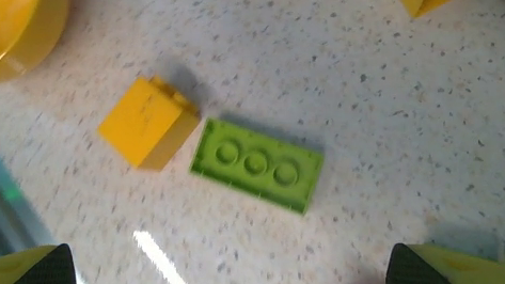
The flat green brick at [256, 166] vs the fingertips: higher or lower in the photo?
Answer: In the photo, the flat green brick at [256, 166] appears higher than the fingertips.
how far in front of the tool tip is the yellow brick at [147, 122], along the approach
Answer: 118 millimeters from the fingertips.
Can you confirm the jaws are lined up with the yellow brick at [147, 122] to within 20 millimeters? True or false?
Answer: false
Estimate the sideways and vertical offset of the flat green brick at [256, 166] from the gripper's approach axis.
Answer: It's 15 millimeters right and 48 millimeters down in the gripper's frame.
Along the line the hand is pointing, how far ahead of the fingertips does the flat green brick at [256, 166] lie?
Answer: That'd be 113 millimeters.
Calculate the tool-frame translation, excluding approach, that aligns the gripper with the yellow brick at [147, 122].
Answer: In gripper coordinates, pointing the fingers straight at the yellow brick at [147, 122] calls for a shift of 41 millimeters left and 26 millimeters down.
